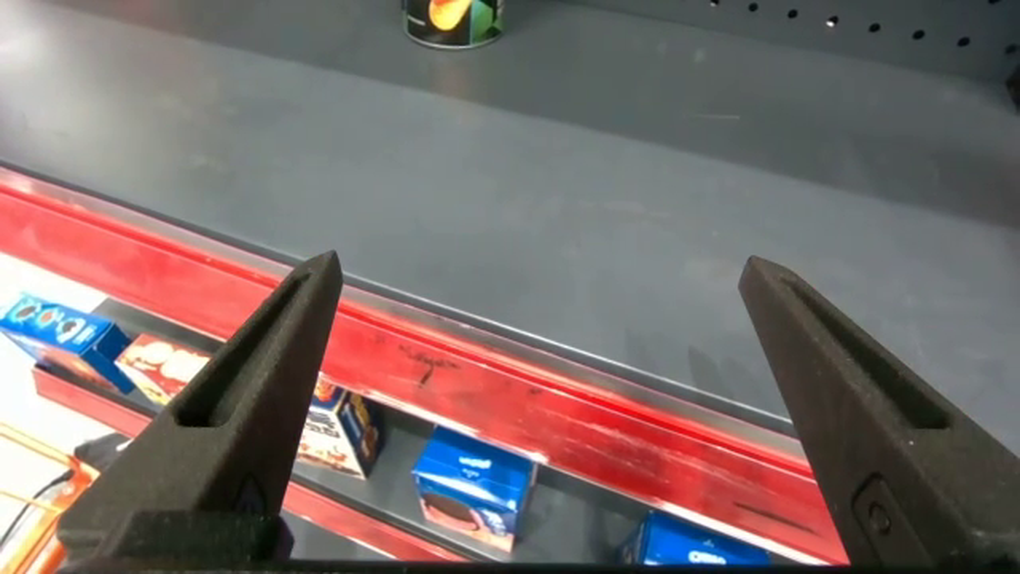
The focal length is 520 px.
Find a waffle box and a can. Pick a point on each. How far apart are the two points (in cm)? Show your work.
Waffle box: at (472, 477), depth ≈ 44.2 cm
Can: at (455, 24), depth ≈ 31.8 cm
Gap across the image ≈ 32.2 cm
Depth gap = 44.2 − 31.8 = 12.4 cm
Total distance = √(gap across the image² + depth gap²) = √(32.2² + 12.4²) = 34.5 cm
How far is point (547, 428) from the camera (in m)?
0.199
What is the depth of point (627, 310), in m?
0.206
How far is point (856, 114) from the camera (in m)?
0.297
